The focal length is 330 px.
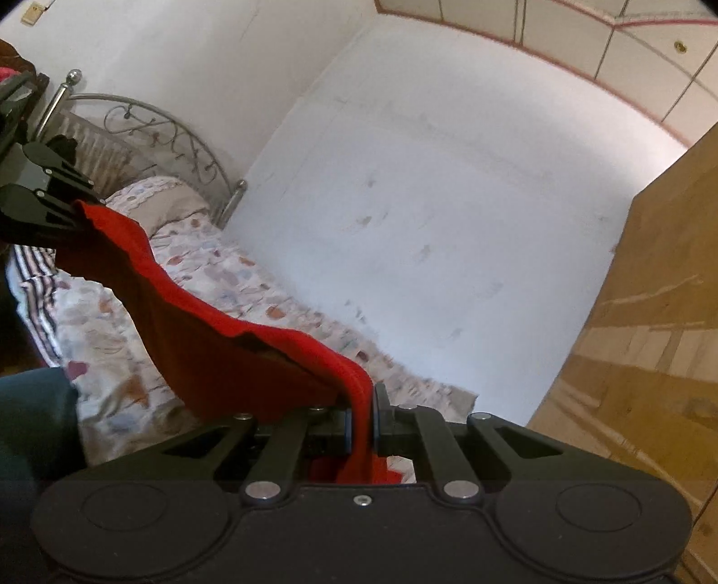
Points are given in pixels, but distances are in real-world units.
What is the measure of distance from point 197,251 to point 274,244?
99.4 centimetres

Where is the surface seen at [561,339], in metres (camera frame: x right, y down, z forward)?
(1.058, 0.234, 1.532)

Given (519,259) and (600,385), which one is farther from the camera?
(519,259)

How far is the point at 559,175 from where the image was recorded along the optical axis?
1631 millimetres

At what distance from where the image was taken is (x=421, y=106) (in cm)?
190.6

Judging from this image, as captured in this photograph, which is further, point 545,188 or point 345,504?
point 545,188

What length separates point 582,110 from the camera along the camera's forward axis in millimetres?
1619

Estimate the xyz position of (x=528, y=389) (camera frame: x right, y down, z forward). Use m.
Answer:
(0.879, 0.493, 1.546)

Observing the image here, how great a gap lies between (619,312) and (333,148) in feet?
6.06

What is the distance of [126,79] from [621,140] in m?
2.78

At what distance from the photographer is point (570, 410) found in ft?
3.71

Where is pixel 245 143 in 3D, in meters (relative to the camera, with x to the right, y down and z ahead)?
(-0.743, -0.983, 1.988)

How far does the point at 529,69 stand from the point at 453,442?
257.4 centimetres

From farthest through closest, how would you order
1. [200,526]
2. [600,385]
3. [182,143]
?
[182,143] → [600,385] → [200,526]

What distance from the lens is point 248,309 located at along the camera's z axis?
38.05 inches

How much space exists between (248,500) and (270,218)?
2166 mm

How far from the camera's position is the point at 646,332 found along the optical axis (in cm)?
83.2

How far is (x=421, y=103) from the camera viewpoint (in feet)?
6.26

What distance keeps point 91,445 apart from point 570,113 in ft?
8.39

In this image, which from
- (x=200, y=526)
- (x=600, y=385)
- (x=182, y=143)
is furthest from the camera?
(x=182, y=143)

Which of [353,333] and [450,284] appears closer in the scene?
[353,333]

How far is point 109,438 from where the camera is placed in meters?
0.33

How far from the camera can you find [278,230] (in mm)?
2056
